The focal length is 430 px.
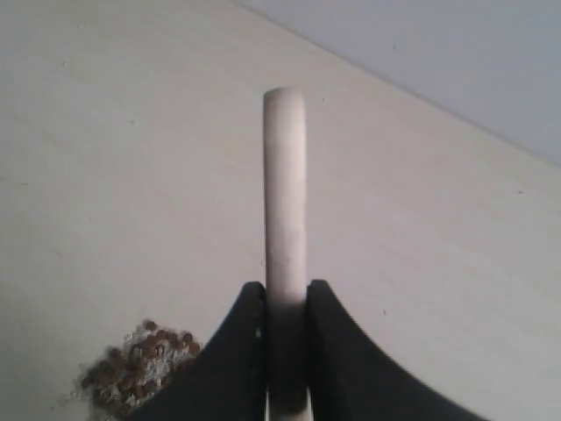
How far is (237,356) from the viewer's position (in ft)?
0.26

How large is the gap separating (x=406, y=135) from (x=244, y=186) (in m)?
0.20

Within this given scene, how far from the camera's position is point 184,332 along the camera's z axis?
1.087ft

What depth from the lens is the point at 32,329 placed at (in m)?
0.32

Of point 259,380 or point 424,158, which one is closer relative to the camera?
point 259,380

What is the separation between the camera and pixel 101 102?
42.7 cm

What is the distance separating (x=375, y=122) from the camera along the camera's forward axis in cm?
48.0

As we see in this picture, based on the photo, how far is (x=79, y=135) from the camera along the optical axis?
0.40m

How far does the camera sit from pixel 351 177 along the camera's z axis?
43.3 centimetres

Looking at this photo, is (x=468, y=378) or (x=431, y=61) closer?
(x=468, y=378)

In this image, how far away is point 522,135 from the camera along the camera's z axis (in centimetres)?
46.9

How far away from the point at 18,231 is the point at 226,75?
0.25 meters

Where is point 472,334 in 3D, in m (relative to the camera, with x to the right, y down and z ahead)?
(0.162, 0.119, 0.366)

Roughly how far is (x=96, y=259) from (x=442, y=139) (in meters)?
0.37

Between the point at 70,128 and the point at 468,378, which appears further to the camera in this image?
the point at 70,128

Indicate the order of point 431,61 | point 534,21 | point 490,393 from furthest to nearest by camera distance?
point 431,61, point 534,21, point 490,393

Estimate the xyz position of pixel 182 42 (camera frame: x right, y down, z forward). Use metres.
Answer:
(-0.109, -0.170, 0.492)

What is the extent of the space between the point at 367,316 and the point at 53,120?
334mm

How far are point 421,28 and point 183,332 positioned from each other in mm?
361

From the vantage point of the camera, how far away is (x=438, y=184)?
0.45 m

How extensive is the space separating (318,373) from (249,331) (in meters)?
0.02

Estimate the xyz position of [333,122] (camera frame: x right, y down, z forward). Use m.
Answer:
(0.059, -0.077, 0.469)

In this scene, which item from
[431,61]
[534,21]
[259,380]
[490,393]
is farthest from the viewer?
[431,61]
